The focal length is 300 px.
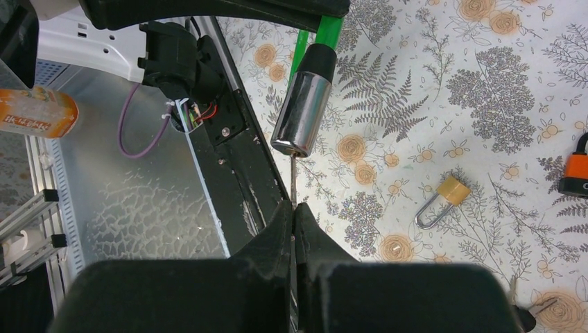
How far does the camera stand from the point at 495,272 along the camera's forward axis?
1.116 feet

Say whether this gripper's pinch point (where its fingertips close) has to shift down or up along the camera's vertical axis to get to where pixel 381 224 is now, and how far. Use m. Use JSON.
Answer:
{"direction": "down", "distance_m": 0.053}

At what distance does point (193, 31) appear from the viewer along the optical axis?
55.8cm

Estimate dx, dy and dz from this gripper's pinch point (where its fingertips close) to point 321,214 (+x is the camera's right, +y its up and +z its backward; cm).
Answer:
(3.6, -4.5, -27.8)

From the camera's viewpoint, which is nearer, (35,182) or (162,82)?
(162,82)

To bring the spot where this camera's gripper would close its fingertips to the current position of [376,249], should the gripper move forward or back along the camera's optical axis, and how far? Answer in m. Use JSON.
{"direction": "forward", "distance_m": 0.244}

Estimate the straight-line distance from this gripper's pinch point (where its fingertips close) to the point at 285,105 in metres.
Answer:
0.051

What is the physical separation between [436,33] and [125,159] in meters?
0.582

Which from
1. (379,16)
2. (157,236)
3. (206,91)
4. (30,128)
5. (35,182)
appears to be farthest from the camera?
(35,182)

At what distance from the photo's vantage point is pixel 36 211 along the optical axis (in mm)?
667

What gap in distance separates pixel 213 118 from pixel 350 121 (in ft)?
0.770

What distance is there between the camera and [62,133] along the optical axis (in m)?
0.662

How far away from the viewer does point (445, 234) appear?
0.364m

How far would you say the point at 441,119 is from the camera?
379mm

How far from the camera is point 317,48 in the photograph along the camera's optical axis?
0.507 feet

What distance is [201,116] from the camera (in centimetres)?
51.7

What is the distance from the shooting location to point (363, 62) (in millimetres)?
426

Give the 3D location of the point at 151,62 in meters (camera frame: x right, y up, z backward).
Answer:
(-0.186, 0.138, -0.381)

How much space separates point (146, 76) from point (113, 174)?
0.306m

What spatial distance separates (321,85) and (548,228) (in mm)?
335

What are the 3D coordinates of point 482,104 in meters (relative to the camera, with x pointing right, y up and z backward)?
(0.226, 0.080, -0.363)

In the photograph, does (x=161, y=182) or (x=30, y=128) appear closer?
(x=161, y=182)

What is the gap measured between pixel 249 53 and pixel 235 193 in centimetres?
23.6

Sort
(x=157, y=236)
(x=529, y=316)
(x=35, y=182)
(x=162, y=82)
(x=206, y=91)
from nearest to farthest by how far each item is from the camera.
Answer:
1. (x=529, y=316)
2. (x=162, y=82)
3. (x=206, y=91)
4. (x=157, y=236)
5. (x=35, y=182)

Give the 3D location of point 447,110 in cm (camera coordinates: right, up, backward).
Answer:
(19.1, 7.5, -37.7)

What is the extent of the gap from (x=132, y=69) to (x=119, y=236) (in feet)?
1.162

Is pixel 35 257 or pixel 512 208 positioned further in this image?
pixel 35 257
